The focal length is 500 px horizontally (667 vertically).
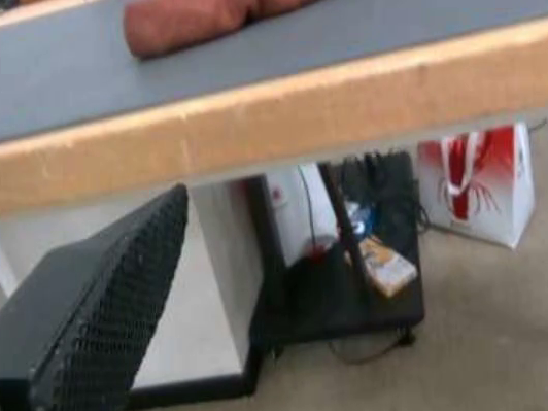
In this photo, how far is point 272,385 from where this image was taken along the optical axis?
3.950ft

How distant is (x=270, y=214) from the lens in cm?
114.7

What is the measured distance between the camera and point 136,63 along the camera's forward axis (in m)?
0.305

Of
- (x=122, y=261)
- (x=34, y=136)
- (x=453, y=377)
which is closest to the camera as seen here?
(x=122, y=261)

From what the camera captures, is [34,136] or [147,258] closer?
[147,258]

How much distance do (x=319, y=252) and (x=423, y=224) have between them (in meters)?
0.349

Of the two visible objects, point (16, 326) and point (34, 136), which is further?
point (34, 136)

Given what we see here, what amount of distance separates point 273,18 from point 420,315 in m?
0.864

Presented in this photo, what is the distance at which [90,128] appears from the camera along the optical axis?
0.779 feet

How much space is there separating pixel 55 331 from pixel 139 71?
224 millimetres

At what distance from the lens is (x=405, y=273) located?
114.2 centimetres

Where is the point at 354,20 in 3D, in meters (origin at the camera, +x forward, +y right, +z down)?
(0.254, 0.042, -0.072)

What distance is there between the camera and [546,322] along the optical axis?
3.387ft

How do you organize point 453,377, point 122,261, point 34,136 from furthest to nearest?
point 453,377 > point 34,136 > point 122,261

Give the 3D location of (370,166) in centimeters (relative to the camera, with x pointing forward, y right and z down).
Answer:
(154.0, 30.3, -9.2)

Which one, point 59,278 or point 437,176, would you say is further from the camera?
point 437,176

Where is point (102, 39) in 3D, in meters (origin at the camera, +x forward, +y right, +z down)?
(0.407, -0.130, -0.096)

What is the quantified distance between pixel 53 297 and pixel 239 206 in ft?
3.733

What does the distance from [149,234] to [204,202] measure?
974mm

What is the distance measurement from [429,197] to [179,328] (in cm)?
69.3

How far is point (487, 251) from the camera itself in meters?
1.240

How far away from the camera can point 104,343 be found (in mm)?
89

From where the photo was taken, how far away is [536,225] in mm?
1247
